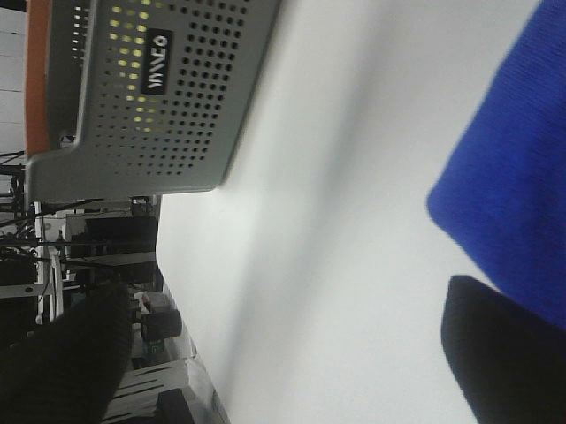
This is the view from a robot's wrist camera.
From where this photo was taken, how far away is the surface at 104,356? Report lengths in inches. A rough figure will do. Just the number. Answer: 4
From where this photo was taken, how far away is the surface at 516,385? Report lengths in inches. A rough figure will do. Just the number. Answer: 3
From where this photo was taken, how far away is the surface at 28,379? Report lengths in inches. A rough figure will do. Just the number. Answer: 3
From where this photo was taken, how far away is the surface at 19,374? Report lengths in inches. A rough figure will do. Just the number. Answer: 3
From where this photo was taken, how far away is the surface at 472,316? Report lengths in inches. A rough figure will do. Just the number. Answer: 4
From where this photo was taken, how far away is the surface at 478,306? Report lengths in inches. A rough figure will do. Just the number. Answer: 4
